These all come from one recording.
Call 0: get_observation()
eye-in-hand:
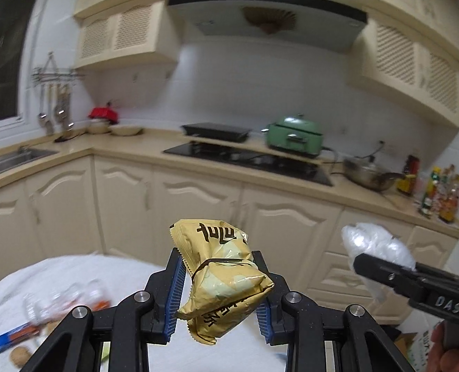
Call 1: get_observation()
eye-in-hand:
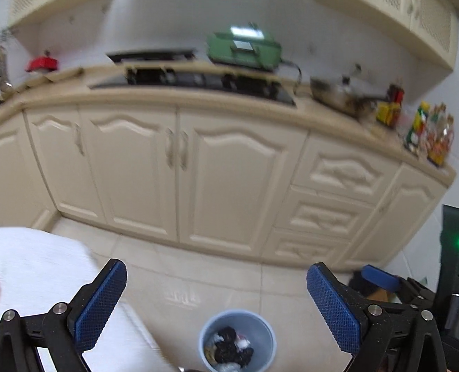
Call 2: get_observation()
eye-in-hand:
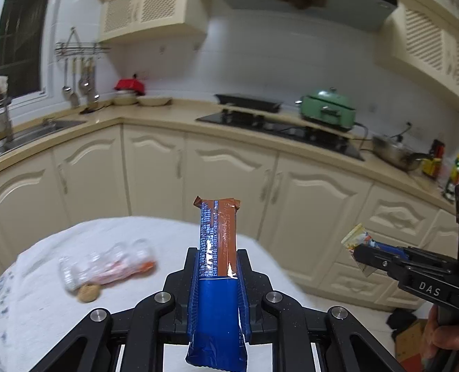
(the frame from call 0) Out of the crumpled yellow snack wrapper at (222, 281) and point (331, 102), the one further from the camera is point (331, 102).
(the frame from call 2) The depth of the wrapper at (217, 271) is 10.3 centimetres.
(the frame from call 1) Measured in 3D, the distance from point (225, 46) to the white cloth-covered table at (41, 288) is 75.1 centimetres.
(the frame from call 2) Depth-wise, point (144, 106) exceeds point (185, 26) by 31.0 centimetres.
